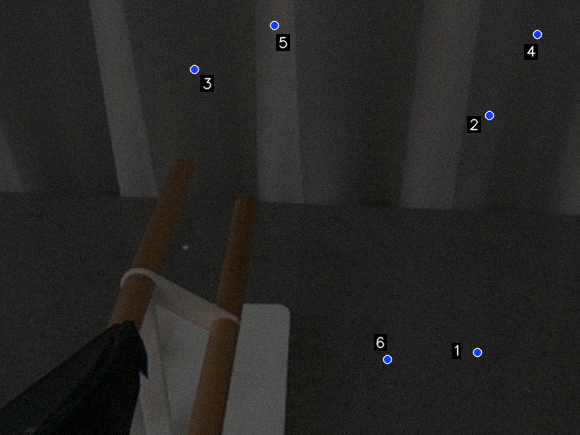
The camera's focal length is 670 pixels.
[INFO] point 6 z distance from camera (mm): 482
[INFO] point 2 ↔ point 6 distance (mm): 262
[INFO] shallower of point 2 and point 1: point 1
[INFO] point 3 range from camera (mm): 628
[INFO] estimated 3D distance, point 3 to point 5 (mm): 98
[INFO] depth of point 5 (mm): 571
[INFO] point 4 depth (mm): 580
